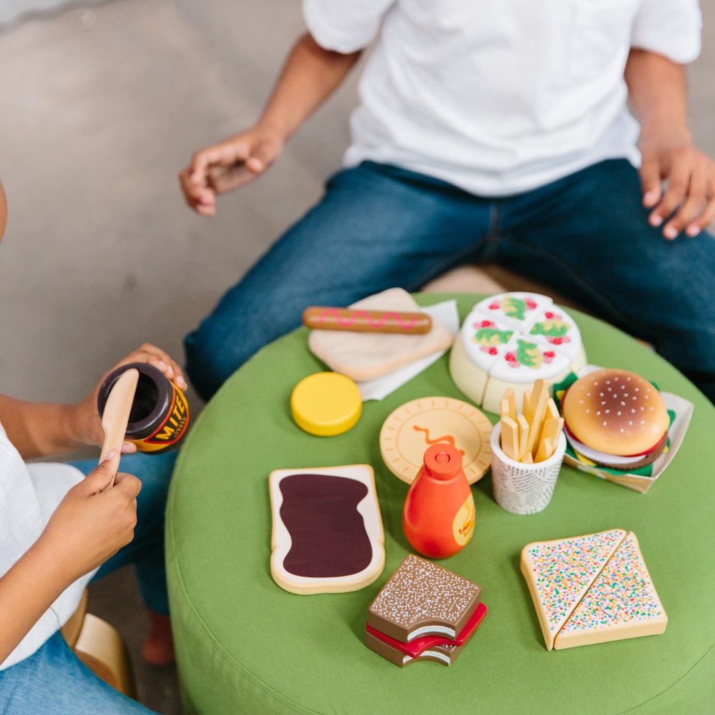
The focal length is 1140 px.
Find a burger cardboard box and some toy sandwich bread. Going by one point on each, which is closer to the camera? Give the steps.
Burger cardboard box: pixel (658, 466), depth ≈ 96.5 cm
Toy sandwich bread: pixel (591, 589), depth ≈ 87.6 cm
Comparison: 87.6 < 96.5
Answer: toy sandwich bread
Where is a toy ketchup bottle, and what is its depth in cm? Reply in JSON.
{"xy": [439, 505], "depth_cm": 86.5}
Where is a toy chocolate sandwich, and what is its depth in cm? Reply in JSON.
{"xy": [326, 528], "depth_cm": 92.6}
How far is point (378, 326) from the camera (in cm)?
106.6
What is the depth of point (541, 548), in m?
0.90
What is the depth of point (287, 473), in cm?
97.0
